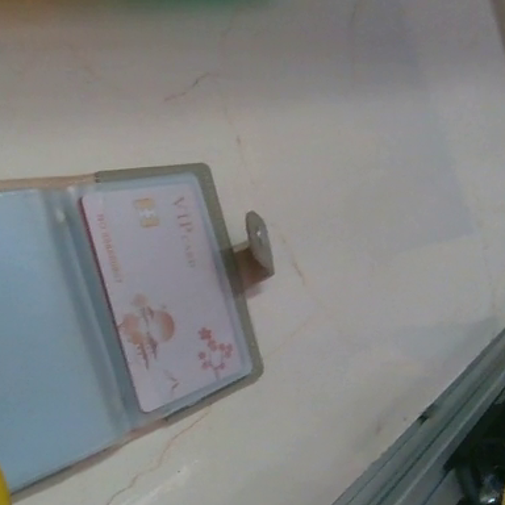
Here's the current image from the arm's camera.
Longest side of the thin card at pixel (165,282) — how long?
Answer: Around 9.1 centimetres, longest side.
How far back from the lens is the card holder at pixel (9,350)?
Answer: 17.1 centimetres from the camera.
Estimate the camera's range to the thin card at pixel (165,282).
Answer: The thin card at pixel (165,282) sits about 21.2 centimetres away.
